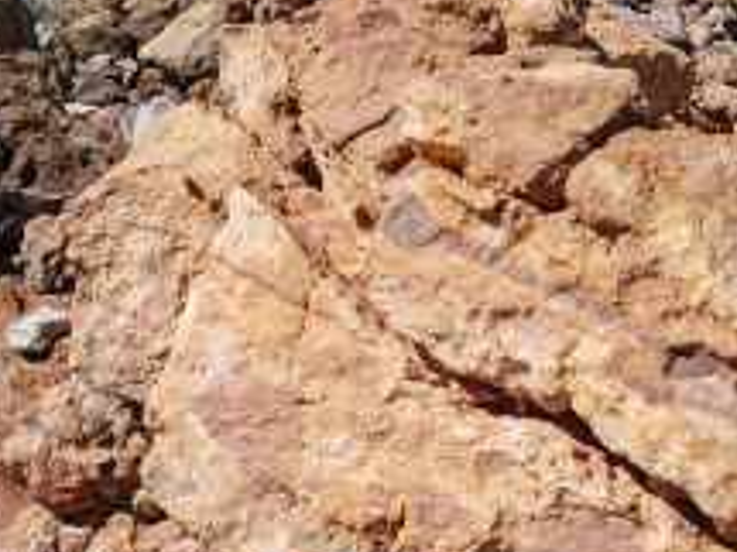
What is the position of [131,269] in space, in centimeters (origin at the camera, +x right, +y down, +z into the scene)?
(-198, -7, 1055)

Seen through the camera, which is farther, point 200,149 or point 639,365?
point 200,149

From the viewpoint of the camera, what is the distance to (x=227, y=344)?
31.0 ft

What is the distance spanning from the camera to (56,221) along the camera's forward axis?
38.7ft

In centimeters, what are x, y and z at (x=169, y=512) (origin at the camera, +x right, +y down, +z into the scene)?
(-148, 177, 945)

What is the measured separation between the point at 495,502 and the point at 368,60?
3.54 metres

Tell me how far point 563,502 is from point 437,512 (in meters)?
0.88

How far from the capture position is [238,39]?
35.9 feet

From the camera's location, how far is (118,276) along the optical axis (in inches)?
418

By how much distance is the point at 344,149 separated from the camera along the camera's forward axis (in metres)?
9.35

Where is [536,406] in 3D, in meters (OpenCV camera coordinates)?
(1.14, 0.87, 8.21)

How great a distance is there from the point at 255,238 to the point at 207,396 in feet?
4.17

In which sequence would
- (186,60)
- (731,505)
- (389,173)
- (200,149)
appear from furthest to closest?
(186,60)
(200,149)
(389,173)
(731,505)

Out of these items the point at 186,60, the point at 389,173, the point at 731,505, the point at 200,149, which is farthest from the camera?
the point at 186,60

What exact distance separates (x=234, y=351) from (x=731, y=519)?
3.87 metres

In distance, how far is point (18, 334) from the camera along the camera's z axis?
39.2 feet

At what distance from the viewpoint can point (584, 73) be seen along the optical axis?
8.50 meters

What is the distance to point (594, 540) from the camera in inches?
312

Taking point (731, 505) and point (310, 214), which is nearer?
point (731, 505)

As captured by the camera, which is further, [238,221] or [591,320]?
[238,221]

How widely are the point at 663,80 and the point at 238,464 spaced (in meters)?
4.26

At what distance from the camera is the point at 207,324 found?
9643mm

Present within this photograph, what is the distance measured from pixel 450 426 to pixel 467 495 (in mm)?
482
